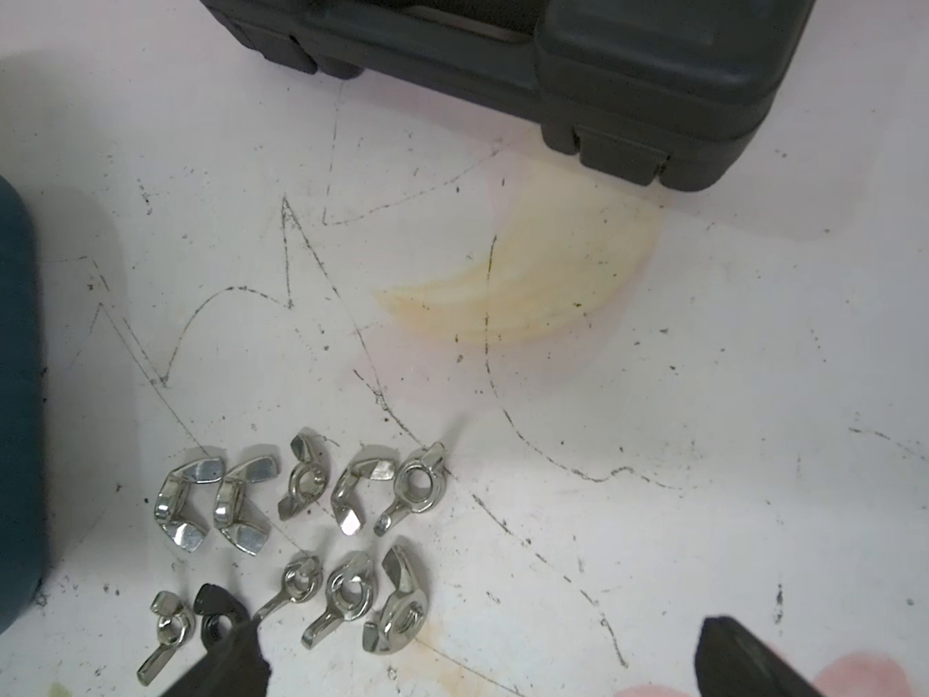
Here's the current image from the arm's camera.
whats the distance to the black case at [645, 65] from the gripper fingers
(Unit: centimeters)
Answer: ~14.5 cm.
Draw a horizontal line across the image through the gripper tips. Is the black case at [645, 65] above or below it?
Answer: Above.
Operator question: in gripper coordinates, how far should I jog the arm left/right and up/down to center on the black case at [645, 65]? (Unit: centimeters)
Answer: Right by 4.5 cm, up by 10.3 cm.
